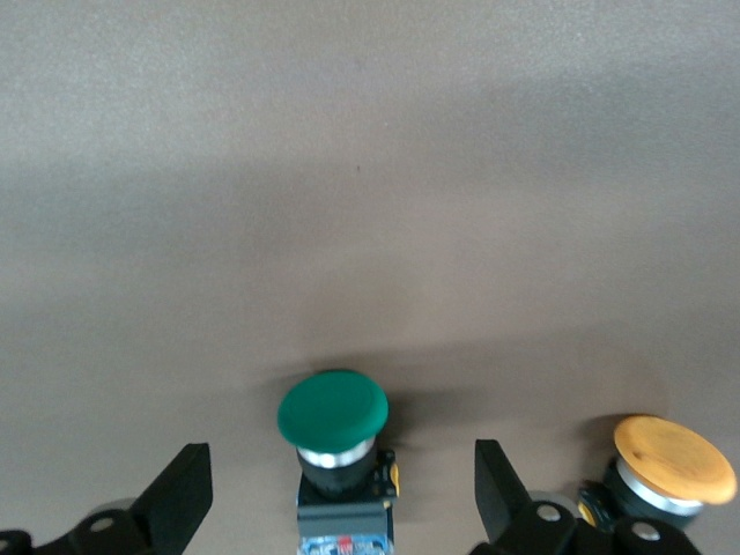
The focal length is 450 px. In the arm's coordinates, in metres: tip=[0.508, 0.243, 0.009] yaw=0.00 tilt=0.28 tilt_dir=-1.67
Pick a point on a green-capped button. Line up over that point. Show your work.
Green-capped button: pixel (333, 417)
Spot straight below the gripper: (345, 451)
Error right in the picture ≈ -0.003 m
Error up in the picture ≈ 0.018 m
Picture right, in the arm's axes = (cos(yaw), sin(yaw)) = (cos(0.00), sin(0.00)) = (1.000, 0.000)
Picture up, in the arm's axes = (-sin(yaw), cos(yaw)) = (0.000, 1.000)
Move = error right × picture right + error up × picture up = -0.003 × (1.000, 0.000) + 0.018 × (0.000, 1.000) = (-0.003, 0.018) m
Goal = tip + move = (0.508, 0.243) + (-0.003, 0.018) = (0.505, 0.261) m
Distance to move = √((-0.003)² + 0.018²) = 0.018 m
Lined up before moving (within 0.02 m)? 0.018 < 0.02, so yes
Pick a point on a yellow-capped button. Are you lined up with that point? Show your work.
Yellow-capped button: pixel (671, 463)
Spot straight below the gripper: (345, 451)
Error right in the picture ≈ 0.117 m
Error up in the picture ≈ -0.003 m
Picture right, in the arm's axes = (cos(yaw), sin(yaw)) = (cos(0.00), sin(0.00)) = (1.000, 0.000)
Picture up, in the arm's axes = (-sin(yaw), cos(yaw)) = (0.000, 1.000)
Move = error right × picture right + error up × picture up = 0.117 × (1.000, 0.000) + (-0.003) × (0.000, 1.000) = (0.117, -0.003) m
Goal = tip + move = (0.508, 0.243) + (0.117, -0.003) = (0.625, 0.240) m
Distance to move = √(0.117² + (-0.003)²) = 0.117 m
Lined up (within 0.02 m)? 0.117 ≥ 0.02, so no
